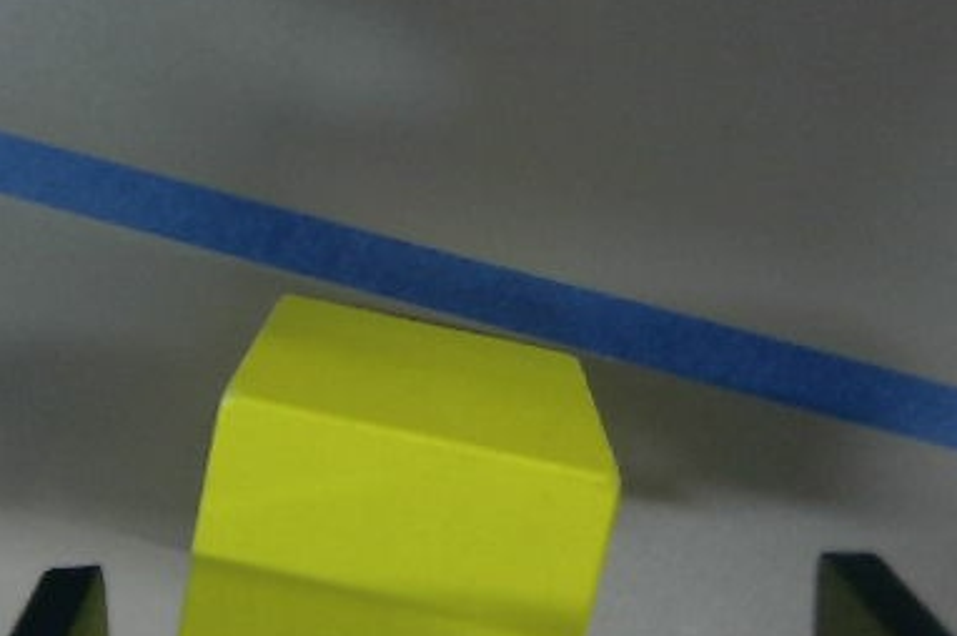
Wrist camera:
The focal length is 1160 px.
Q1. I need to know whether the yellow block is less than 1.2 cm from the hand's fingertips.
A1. no

